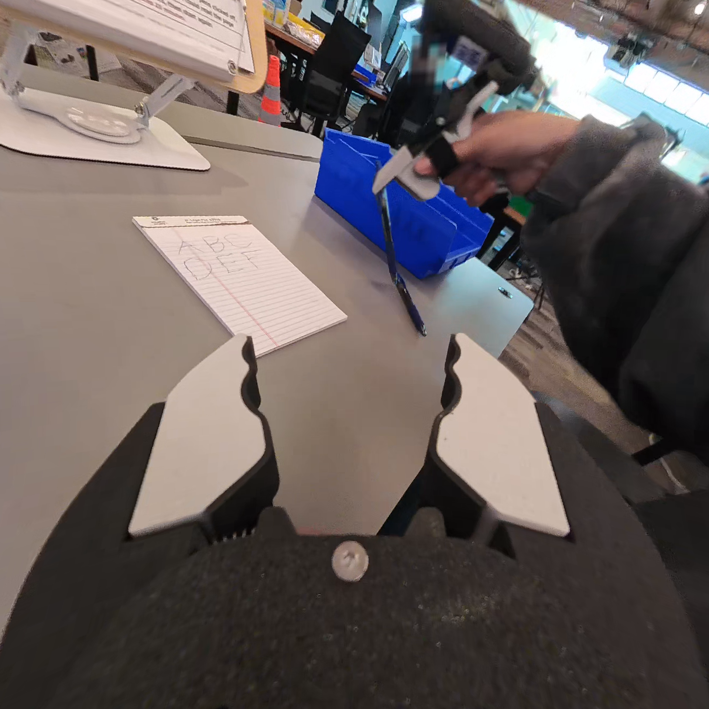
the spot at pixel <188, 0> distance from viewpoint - 31.4 centimetres.
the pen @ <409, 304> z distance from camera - 41.3 centimetres.
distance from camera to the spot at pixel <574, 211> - 28.6 centimetres.
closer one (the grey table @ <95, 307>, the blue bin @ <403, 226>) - The grey table.
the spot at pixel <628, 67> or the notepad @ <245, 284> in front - The notepad @ <245, 284>.
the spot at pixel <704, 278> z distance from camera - 25.6 centimetres.
